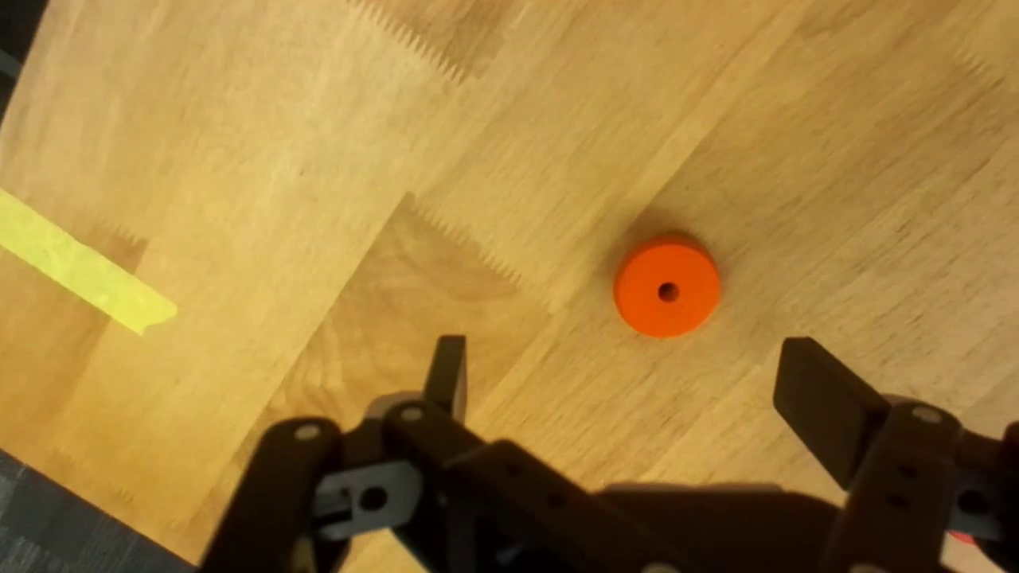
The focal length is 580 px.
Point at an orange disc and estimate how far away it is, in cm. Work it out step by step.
Location: (666, 291)
Endpoints: (617, 306), (715, 267)
Apparent span = √((715 − 617)² + (306 − 267)²) = 105 px
Actual span ≈ 3.6 cm
Distance = focal length × actual span / apparent span = 580 × 3.6 / 105 = 19.9 cm
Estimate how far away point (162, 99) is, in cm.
22.5
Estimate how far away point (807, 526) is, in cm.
8.8
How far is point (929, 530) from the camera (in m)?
0.078
